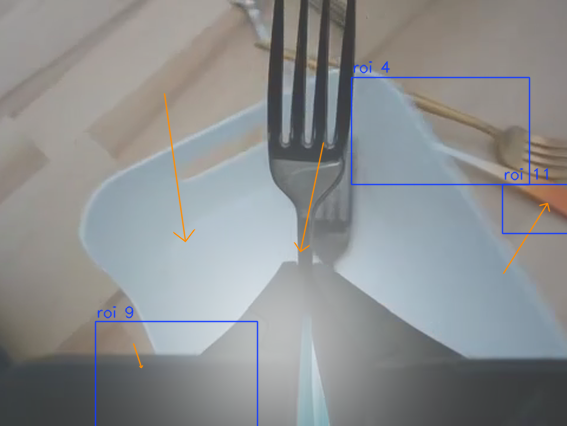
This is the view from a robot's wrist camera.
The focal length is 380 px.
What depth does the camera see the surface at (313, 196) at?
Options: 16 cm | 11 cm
11 cm
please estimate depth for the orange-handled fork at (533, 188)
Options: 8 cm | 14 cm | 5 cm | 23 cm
23 cm
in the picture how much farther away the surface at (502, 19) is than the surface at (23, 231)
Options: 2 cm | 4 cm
4 cm
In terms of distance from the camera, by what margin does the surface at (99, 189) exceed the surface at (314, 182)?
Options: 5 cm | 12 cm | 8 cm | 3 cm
12 cm
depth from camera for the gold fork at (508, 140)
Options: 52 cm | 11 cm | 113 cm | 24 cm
24 cm
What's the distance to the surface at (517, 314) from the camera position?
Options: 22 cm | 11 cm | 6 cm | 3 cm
22 cm
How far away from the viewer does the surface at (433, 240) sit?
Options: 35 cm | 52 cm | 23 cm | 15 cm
23 cm
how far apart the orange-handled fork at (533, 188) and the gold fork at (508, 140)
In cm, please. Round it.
3 cm
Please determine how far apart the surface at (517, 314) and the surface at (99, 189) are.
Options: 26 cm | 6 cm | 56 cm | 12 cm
26 cm
